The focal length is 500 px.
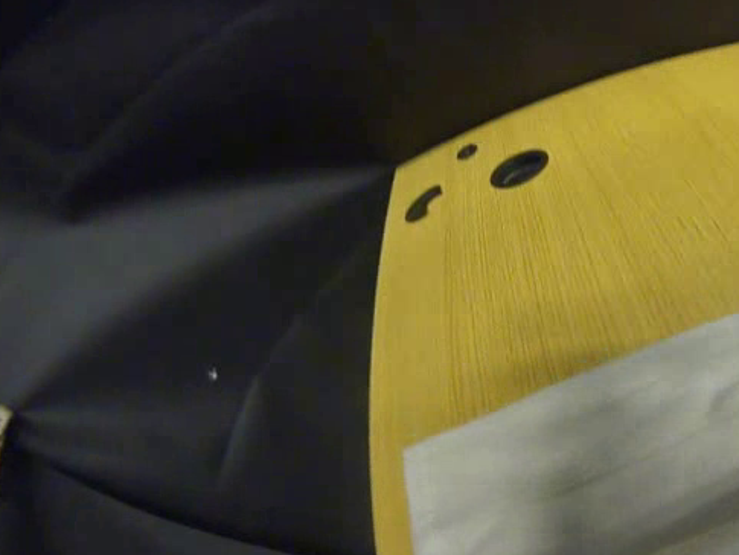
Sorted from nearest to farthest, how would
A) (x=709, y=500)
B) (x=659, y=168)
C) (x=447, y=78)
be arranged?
1. (x=709, y=500)
2. (x=659, y=168)
3. (x=447, y=78)

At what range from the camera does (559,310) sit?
0.914 feet

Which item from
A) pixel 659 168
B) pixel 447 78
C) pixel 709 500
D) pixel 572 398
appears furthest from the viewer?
pixel 447 78

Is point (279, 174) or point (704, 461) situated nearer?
point (704, 461)

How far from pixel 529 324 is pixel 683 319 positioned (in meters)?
0.10

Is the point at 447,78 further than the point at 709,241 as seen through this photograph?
Yes

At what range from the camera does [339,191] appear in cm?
62.4

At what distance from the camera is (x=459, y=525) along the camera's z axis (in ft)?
0.67

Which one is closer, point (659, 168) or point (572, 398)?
point (572, 398)

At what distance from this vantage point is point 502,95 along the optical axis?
1.663 ft

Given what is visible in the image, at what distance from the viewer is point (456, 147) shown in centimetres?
54.9

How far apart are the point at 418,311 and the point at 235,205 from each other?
13.29 inches

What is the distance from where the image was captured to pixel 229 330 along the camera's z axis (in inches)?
23.28

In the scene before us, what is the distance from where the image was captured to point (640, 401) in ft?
0.61

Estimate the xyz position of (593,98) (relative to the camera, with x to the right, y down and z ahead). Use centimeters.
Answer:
(21.0, -23.0, 46.0)

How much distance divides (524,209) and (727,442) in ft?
0.90

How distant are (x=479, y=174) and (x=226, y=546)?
1.698 feet

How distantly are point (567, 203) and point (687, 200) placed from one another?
0.10 meters

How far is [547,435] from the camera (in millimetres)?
207

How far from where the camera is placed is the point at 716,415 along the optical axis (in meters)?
0.15

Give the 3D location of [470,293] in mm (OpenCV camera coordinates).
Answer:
(72, 13, 344)

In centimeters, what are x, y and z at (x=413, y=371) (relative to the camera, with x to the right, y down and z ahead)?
(2.9, 7.1, 32.4)

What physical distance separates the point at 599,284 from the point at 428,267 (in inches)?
6.17
